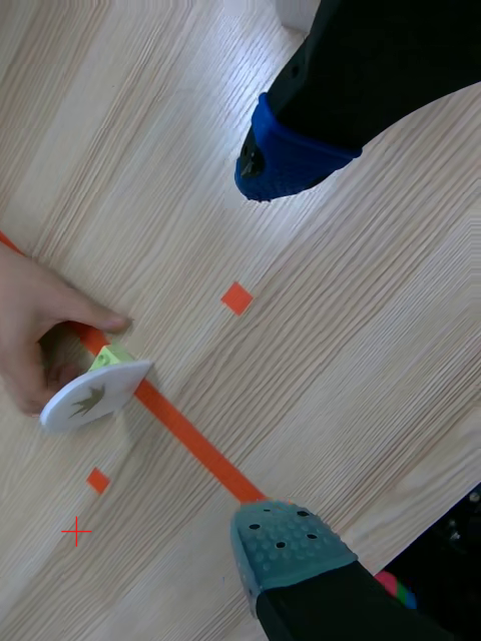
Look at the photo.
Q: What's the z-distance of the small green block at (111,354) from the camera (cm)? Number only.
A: 32.4
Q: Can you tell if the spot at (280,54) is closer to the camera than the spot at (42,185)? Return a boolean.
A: true
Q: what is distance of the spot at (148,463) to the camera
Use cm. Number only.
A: 34.2
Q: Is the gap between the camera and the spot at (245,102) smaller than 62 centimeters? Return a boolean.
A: true
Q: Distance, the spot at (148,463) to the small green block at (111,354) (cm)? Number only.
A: 10.2
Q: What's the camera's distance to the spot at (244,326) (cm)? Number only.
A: 30.8
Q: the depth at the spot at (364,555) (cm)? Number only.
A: 28.3
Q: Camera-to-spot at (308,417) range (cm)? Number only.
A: 29.4
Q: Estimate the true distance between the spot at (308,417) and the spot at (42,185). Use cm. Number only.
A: 32.0
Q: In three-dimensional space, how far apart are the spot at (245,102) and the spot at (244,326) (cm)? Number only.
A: 17.3
